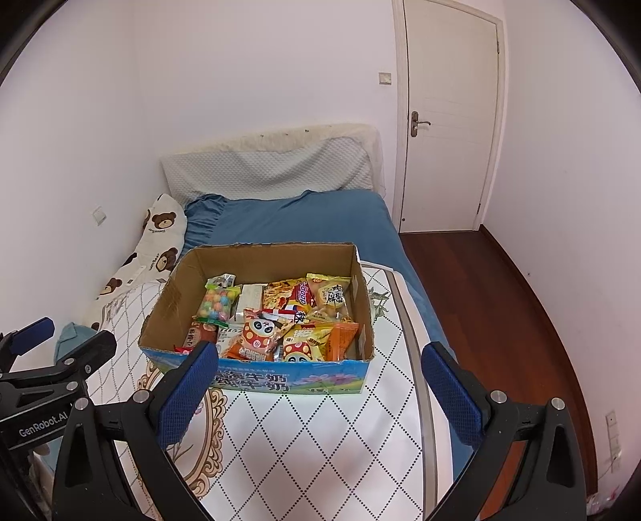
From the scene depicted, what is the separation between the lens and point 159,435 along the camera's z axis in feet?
0.17

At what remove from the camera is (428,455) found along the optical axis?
233mm

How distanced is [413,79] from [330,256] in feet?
4.55

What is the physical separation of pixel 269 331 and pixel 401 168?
1.52m

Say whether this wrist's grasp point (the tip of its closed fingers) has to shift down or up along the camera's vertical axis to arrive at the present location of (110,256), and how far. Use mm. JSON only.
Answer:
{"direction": "up", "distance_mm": 87}

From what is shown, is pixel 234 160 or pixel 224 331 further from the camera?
pixel 234 160

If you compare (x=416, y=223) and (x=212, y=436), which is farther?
(x=416, y=223)

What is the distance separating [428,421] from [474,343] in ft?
3.71

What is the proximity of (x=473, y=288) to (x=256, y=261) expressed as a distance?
148.1 centimetres

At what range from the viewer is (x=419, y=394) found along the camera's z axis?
303 mm

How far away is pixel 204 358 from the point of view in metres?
0.09

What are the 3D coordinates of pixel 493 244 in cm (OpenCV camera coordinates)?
(145.7, -17.8, 162.8)

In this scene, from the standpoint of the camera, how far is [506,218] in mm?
1416

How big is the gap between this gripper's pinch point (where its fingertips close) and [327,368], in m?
0.16

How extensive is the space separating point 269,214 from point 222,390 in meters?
1.16

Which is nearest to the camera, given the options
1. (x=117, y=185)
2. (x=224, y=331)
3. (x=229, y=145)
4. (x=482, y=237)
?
(x=224, y=331)

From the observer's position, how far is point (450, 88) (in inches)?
42.25

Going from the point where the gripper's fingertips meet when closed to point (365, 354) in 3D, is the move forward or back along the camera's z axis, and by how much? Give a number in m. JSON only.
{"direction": "forward", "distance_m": 0.179}

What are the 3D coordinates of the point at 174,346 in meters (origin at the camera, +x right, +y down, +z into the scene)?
(-0.253, 0.143, 0.375)

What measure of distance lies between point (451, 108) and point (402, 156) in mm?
507

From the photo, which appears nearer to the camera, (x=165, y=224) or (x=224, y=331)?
(x=224, y=331)

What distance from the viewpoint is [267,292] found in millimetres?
462

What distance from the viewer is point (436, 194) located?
160.4 centimetres

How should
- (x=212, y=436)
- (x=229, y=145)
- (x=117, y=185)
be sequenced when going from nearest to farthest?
(x=212, y=436) < (x=117, y=185) < (x=229, y=145)

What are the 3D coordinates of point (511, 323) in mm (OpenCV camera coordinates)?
(1221, 354, 1147)

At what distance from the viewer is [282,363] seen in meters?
0.26

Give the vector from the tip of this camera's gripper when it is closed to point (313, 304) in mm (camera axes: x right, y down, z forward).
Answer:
(-5, 30, 299)
